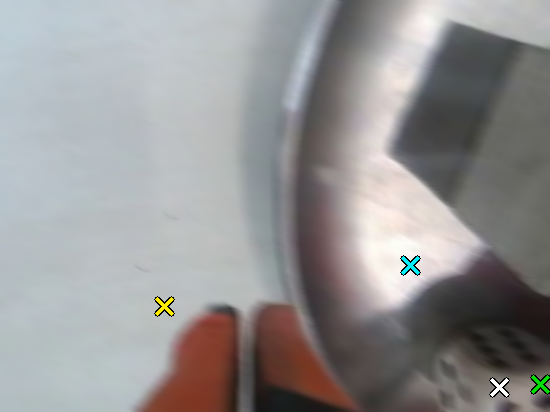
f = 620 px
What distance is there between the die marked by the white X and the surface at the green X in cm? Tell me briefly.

Around 1.1 cm, point to point.

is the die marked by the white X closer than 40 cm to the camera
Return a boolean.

true

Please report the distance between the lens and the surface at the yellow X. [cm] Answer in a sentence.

Its depth is about 17.6 cm.

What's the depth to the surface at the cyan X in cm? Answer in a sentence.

That's 18.3 cm.

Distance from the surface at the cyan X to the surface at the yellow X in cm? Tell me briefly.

~7.1 cm

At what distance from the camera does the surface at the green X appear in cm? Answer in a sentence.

The camera is 17.9 cm from the surface at the green X.

